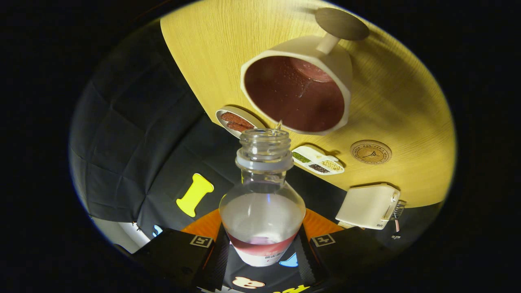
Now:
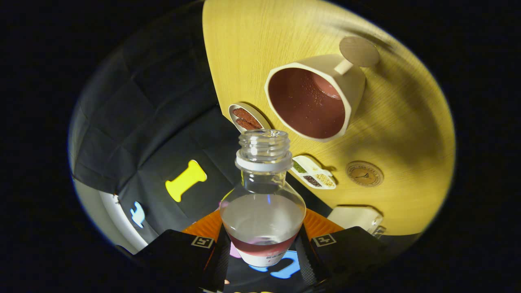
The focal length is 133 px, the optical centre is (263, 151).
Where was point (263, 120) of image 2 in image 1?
[255, 120]
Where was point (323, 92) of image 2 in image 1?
[309, 78]
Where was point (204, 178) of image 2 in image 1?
[211, 188]
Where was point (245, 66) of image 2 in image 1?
[220, 69]
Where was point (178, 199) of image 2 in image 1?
[192, 214]
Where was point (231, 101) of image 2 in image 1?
[217, 106]
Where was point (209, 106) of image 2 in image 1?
[196, 115]
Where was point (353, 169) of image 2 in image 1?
[358, 149]
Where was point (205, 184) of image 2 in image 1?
[215, 194]
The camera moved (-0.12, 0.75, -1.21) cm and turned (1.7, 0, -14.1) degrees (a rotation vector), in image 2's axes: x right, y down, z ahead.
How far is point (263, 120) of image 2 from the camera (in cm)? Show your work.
In image 1: (255, 120)
Lens distortion: too large to triangulate
Depth ≈ 35.2 cm
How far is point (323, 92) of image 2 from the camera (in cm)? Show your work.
In image 1: (309, 78)
Lens distortion: too large to triangulate
Depth ≈ 14.5 cm
